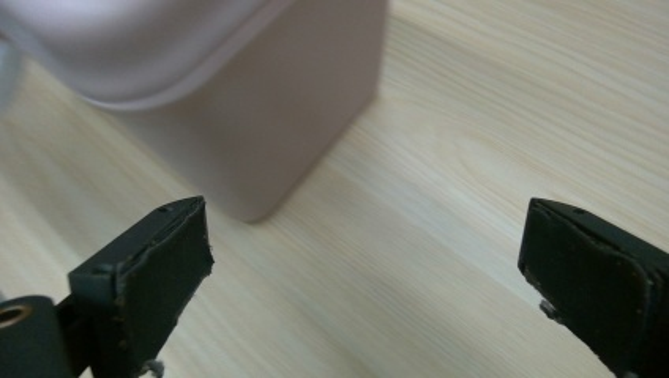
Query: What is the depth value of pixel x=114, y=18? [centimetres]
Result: 9.5
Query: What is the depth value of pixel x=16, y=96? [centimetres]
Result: 26.7
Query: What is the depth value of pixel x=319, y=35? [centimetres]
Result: 15.4
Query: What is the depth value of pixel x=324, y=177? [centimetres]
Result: 22.7
